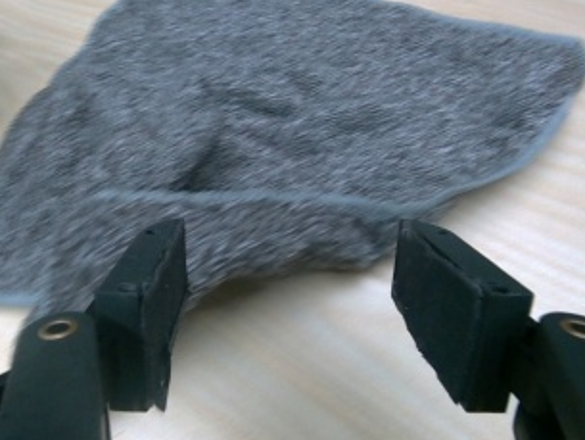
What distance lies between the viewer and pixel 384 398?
15.4 cm

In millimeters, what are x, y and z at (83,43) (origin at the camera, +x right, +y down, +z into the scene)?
(-133, -112, 253)

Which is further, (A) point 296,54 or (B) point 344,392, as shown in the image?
(A) point 296,54

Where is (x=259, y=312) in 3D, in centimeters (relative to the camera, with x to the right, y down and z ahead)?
(-1.4, 3.7, 16.9)

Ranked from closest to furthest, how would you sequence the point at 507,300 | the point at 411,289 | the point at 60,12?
the point at 507,300, the point at 411,289, the point at 60,12

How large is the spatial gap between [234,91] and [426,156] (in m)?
0.107

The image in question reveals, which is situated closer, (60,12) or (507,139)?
(507,139)

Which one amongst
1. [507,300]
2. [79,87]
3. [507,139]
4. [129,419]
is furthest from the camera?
[79,87]

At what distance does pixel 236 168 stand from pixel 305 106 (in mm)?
53

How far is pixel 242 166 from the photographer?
203 mm

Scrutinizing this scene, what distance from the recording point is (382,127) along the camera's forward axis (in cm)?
21.4

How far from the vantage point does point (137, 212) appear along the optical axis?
0.155 metres

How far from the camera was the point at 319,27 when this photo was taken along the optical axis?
0.254m

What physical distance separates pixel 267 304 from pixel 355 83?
0.131 m

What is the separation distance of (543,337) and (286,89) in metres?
0.189

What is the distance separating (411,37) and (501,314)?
0.216 m

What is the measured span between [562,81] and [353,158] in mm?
117

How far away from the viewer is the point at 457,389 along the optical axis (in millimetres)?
78

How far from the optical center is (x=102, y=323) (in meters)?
0.067

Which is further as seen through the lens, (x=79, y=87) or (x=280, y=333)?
(x=79, y=87)

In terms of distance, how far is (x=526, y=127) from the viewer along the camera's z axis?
21.1 cm

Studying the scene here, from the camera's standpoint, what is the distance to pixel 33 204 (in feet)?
0.640

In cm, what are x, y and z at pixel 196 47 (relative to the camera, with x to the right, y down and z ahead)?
(-5.8, -10.4, 24.8)
